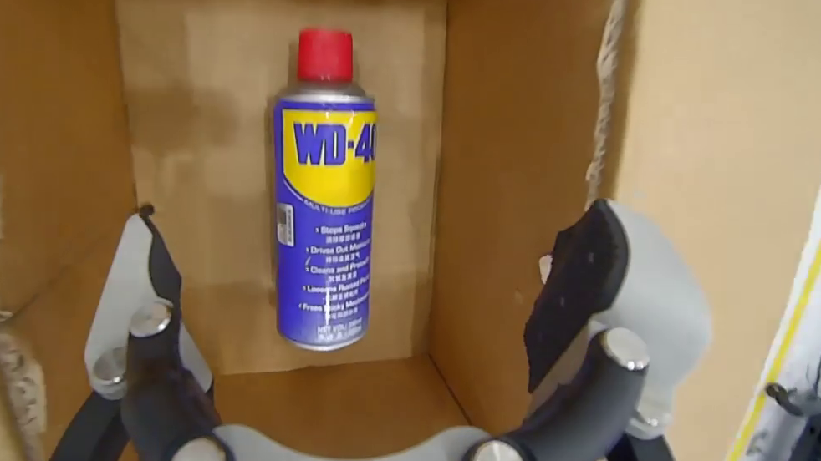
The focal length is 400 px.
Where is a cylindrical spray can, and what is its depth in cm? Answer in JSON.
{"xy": [325, 120], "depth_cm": 21.4}
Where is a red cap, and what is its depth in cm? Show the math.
Location: (325, 53)
Edges: (298, 54), (352, 56)
Size in pixels = √((352 - 298)² + (56 - 54)²) = 54 px
Physical size ≈ 3.0 cm
Depth = focal length · physical size / size in pixels = 400 · 3.0 / 54 = 22.2 cm
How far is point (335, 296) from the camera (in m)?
0.24
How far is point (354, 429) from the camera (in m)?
0.27
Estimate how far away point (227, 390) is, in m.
0.30
